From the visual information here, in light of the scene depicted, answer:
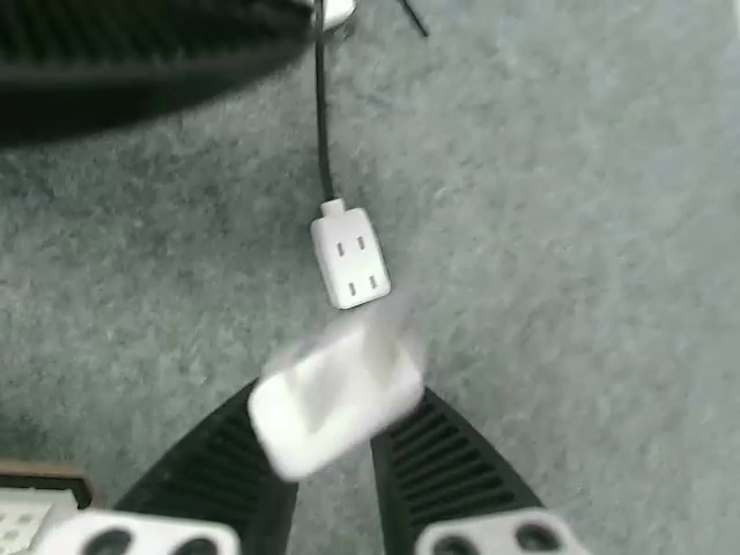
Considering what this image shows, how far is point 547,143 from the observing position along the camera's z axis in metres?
0.333

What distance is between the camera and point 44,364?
0.829 feet

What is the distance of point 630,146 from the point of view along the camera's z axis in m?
0.352

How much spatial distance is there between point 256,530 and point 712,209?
1.328 feet

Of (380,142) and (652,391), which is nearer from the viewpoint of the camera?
(380,142)

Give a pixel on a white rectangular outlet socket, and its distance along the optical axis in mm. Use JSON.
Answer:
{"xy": [350, 256], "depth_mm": 286}

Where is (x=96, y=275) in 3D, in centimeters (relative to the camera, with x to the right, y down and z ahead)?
(-13.1, 0.2, 25.7)

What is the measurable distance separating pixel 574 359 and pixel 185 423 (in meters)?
0.244

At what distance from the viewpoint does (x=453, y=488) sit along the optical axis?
8.8 cm

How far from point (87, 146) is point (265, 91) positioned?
9.1cm

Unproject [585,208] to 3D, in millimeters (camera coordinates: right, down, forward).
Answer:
(144, -41, 344)

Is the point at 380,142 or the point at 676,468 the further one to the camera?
the point at 676,468

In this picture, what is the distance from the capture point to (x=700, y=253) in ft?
1.230

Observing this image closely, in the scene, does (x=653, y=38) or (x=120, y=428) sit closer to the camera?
(x=120, y=428)

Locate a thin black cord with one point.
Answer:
[320, 117]

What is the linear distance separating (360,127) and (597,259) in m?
0.180

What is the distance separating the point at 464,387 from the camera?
32.3cm

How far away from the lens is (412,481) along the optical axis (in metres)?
0.093

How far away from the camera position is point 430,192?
312 millimetres
